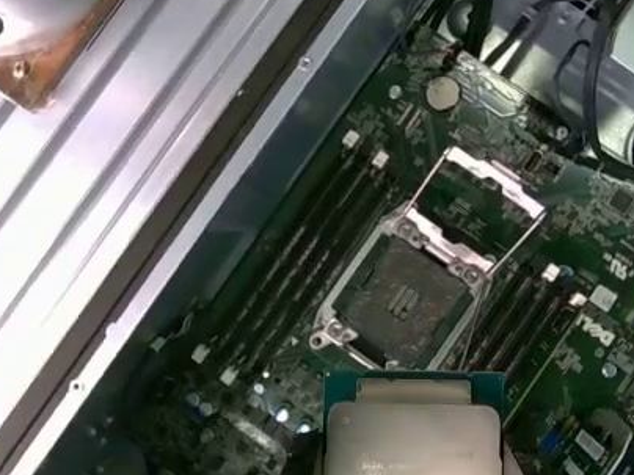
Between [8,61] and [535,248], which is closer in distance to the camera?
[535,248]

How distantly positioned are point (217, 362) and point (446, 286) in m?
0.137

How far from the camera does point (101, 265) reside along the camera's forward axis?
40.5 centimetres

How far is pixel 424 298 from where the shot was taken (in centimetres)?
35.7

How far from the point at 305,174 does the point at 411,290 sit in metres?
0.092

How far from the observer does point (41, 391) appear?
0.226 m

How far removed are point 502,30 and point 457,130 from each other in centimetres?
7.5

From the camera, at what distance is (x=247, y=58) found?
396 millimetres

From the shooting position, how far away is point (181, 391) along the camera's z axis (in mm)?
374

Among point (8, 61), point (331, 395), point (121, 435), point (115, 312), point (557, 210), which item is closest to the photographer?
point (331, 395)

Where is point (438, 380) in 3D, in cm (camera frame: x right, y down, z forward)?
(3.2, 3.7, 16.3)

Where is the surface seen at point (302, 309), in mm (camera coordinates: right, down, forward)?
(-8, 42, 366)

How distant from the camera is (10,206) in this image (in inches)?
16.20

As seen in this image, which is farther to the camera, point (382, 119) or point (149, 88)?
point (149, 88)

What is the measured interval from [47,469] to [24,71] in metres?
0.261

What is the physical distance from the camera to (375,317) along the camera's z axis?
0.360 m

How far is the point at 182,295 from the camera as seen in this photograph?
31.9 cm

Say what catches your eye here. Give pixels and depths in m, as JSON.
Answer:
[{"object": "socket", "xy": [404, 290], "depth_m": 0.360}]
